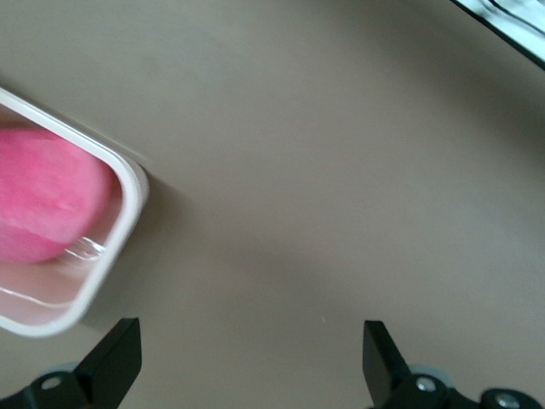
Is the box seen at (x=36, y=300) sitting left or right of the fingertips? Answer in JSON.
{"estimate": "left"}

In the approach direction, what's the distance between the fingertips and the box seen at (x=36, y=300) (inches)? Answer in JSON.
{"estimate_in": 12.1}

